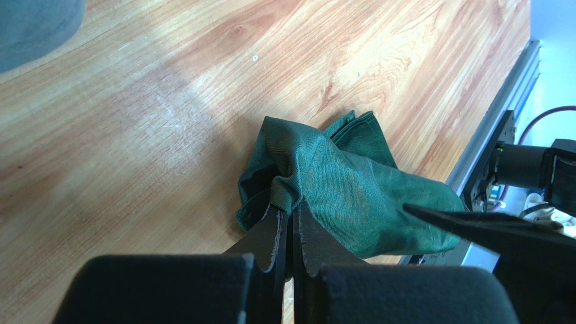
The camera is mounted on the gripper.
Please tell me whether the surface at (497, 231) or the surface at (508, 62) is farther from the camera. The surface at (508, 62)
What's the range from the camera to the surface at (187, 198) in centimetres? Approx. 14.2 centimeters
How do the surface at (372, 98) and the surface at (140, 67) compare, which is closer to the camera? The surface at (140, 67)
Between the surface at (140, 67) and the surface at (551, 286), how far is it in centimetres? Approx. 24.2 centimeters
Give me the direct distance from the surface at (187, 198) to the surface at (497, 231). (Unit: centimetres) Approx. 17.5 centimeters
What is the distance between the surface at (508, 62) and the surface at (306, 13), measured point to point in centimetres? Approx. 43.9 centimeters
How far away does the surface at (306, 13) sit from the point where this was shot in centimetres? Approx. 17.3 centimeters
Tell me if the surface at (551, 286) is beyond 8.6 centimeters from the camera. Yep
